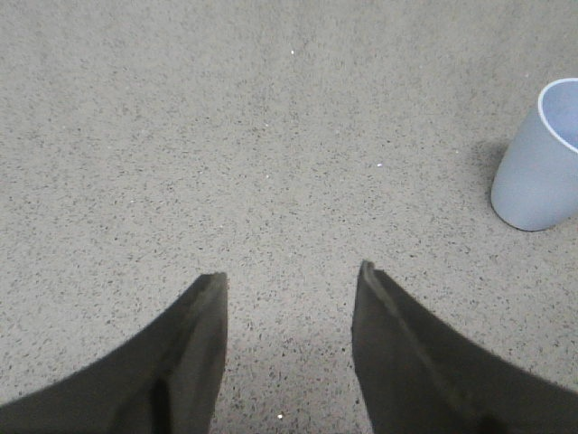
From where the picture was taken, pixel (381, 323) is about 98 mm away.
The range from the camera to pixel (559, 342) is 316 mm.
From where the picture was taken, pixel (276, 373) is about 294 mm away.
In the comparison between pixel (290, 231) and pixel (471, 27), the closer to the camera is pixel (290, 231).
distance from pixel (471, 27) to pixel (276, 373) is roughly 444 mm
